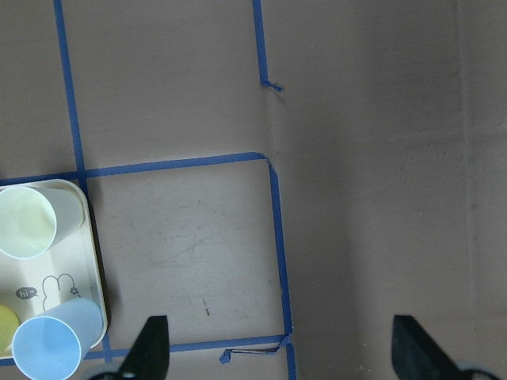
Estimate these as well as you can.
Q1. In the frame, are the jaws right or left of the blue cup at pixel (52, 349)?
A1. right

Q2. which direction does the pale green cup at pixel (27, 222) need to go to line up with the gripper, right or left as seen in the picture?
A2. right

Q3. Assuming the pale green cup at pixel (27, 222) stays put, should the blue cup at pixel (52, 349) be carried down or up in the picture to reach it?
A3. up

